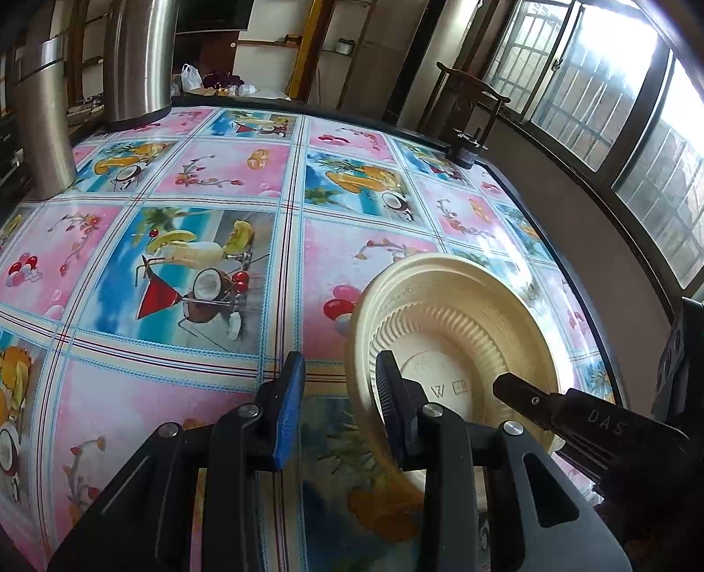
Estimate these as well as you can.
<question>How long would a straight line from the patterned table at <220, 174> to the spot at <282, 57> be in inches?</question>
<answer>82.8 in</answer>
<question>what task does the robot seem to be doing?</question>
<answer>Picking up or placing a bowl</answer>
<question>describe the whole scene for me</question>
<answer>A black gripper is at a table covered with a pink and blue cloth printed with fruit and drinks, with a cream bowl tilted up at its jaws. Shiny metal cylindrical containers stand at the far left of the table. Barred windows and a dark wooden chair are on the right, with shelves in the background.</answer>
<question>How far is the cream plastic bowl at <464, 334> from where the picture was taken in inches?</question>
<answer>6.8 in</answer>
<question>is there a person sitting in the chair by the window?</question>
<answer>No, the chair is empty.</answer>
